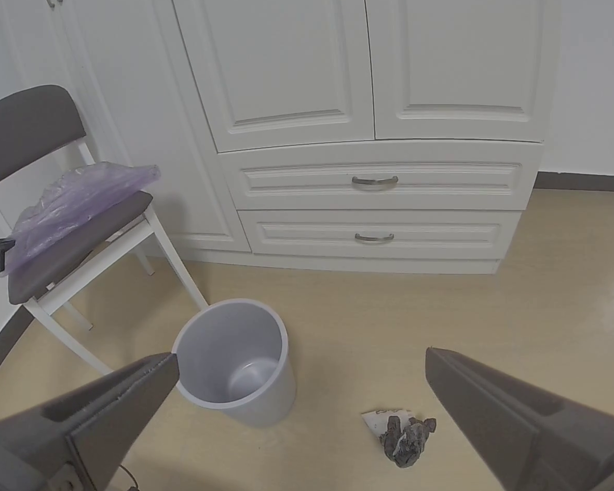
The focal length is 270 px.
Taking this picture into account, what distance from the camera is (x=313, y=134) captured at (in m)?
0.577

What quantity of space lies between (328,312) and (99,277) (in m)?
1.037

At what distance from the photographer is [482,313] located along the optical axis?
2.244ft

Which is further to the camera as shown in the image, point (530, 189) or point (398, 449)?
point (530, 189)

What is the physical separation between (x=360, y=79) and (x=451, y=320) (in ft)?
2.139

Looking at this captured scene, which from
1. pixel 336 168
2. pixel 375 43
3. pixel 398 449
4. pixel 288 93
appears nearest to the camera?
pixel 398 449

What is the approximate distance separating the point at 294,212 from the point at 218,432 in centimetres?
59.9

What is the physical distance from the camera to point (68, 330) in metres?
0.812

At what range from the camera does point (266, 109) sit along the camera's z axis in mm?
556

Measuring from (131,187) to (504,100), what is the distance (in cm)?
83.9

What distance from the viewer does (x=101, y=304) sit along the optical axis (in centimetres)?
90.4

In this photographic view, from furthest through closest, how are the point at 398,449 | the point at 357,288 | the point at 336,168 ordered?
the point at 357,288
the point at 336,168
the point at 398,449

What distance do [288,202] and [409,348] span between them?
50.2 centimetres

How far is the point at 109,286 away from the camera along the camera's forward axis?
0.980 metres

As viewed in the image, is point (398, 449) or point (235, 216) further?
point (235, 216)

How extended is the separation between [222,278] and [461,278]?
31.73 inches

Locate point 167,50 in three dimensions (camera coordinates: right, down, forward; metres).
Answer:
(-0.323, -0.447, 0.480)

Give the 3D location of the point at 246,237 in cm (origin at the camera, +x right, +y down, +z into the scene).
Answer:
(-19.4, -2.5, 85.8)

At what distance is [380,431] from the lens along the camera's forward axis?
485 mm

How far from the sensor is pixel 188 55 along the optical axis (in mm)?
485

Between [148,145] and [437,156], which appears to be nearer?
[437,156]

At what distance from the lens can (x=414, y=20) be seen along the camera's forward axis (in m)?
0.376

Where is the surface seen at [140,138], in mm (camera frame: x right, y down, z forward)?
(-487, -307, 664)
